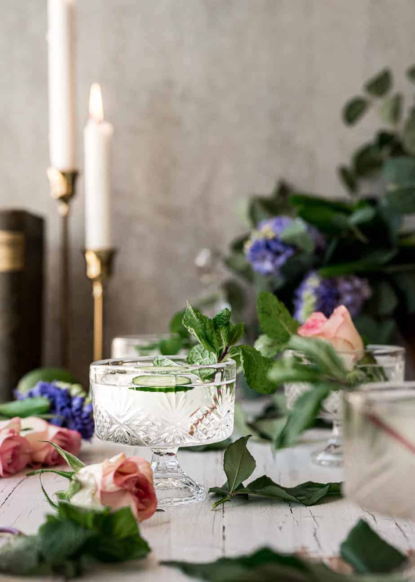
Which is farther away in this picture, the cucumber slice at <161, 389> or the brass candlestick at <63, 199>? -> The brass candlestick.
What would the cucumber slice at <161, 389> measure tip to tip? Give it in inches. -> ~1.5in.
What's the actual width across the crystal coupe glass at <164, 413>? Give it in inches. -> ~3.7in.
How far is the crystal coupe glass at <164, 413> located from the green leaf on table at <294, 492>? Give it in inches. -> ~4.4in.
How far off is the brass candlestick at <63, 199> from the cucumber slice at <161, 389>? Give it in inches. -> ~19.3in.
